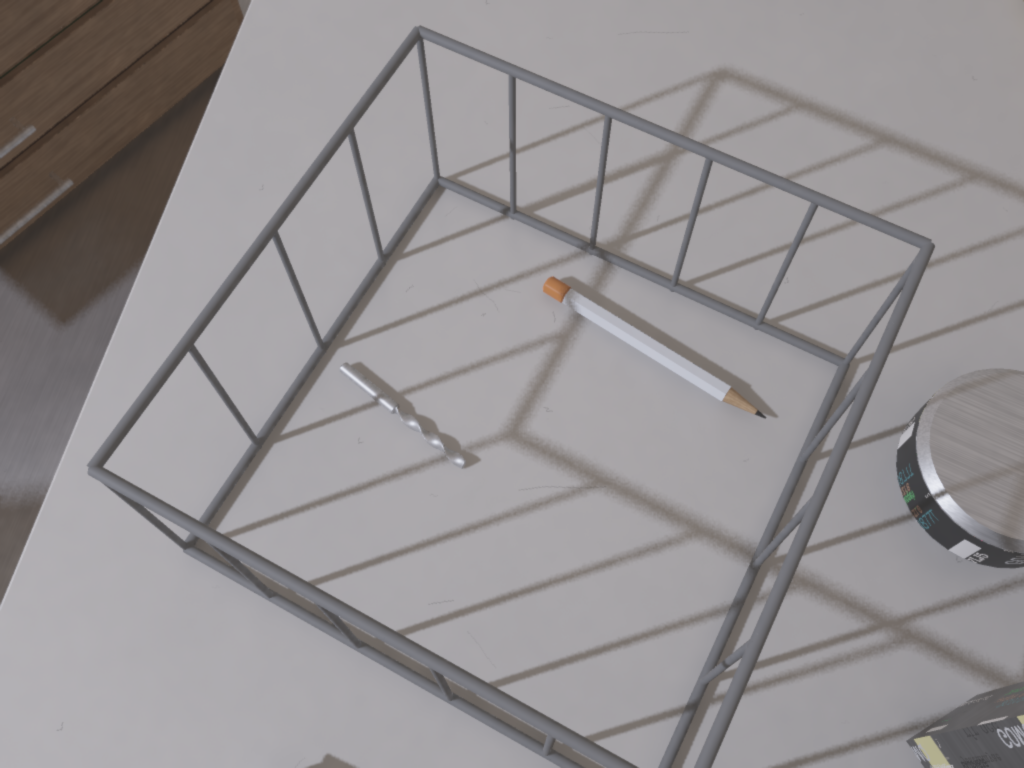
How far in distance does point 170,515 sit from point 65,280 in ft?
3.966

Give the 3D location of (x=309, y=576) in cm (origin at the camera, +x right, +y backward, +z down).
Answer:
(-9.0, -44.7, 8.6)

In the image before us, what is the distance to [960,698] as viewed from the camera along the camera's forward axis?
42.4cm

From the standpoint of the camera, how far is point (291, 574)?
0.333 metres

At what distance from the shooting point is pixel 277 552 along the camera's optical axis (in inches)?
17.78

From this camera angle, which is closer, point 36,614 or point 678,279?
point 36,614

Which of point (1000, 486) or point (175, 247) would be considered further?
point (175, 247)

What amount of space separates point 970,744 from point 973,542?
0.094m

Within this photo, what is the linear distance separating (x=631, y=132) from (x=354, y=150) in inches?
7.18

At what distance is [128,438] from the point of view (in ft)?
1.556

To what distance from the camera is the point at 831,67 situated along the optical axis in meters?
0.561

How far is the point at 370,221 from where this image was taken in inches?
18.63

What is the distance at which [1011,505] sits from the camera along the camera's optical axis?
1.384ft

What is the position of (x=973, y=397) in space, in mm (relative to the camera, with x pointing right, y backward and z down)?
(203, -442, 6)

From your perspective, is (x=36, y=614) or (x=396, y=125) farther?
(x=396, y=125)

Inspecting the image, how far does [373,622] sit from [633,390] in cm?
20.2

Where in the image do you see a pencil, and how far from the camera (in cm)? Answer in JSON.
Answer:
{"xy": [647, 345], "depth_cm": 48.2}

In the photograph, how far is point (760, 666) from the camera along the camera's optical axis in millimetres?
430
